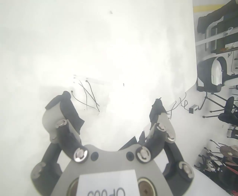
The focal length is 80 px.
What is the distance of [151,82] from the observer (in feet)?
1.125

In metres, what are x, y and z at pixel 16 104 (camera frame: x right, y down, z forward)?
(-0.203, 0.015, 0.172)

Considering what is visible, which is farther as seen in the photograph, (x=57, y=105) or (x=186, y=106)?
(x=186, y=106)

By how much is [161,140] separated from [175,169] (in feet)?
0.069

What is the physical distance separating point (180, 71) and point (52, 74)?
1.803 feet

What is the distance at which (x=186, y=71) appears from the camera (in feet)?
1.494

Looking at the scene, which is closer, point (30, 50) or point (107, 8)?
point (30, 50)

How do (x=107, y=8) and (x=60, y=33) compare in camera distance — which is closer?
(x=60, y=33)

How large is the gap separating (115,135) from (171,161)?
9.50 inches

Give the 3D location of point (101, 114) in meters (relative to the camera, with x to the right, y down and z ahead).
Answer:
(-0.041, 0.053, 0.259)

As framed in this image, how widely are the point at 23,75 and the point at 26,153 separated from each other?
17.2 cm

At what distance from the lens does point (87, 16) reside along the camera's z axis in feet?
0.700

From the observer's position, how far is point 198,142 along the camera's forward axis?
93.92 inches

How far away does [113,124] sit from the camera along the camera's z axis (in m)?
0.285

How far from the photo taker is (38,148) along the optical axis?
7.72 inches

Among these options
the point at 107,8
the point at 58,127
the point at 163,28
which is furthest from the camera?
the point at 163,28

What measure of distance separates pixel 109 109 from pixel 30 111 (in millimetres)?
190

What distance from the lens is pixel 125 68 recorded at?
0.280 meters

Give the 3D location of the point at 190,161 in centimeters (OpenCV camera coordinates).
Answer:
(209.4, 179.1, 230.1)

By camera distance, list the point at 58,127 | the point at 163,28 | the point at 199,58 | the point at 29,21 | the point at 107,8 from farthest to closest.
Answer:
the point at 199,58, the point at 163,28, the point at 107,8, the point at 29,21, the point at 58,127

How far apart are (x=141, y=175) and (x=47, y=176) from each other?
0.066 metres

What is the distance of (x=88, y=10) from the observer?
0.697ft

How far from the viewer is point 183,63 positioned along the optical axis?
432mm
